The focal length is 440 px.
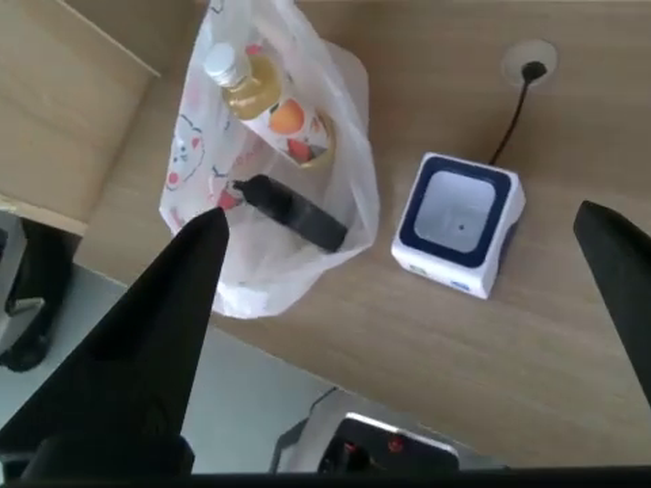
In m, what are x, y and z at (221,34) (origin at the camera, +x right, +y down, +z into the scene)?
(-0.105, -0.215, 0.465)

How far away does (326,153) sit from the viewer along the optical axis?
19.78 inches

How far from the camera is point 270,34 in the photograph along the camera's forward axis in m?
0.478

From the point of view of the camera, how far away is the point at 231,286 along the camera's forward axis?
456 mm

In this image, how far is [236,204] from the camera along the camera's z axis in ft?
1.806

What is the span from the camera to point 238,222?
1.757 ft

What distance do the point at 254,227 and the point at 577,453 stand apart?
38.9cm

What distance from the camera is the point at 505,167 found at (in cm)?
42.4

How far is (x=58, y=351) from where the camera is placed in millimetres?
1758

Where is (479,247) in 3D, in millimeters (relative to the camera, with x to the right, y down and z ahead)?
(128, 3, 358)

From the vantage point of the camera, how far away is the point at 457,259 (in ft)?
1.189

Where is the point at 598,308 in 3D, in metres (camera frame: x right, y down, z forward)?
(0.228, 0.054, 0.349)

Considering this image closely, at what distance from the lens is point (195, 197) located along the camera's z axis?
49.6 cm
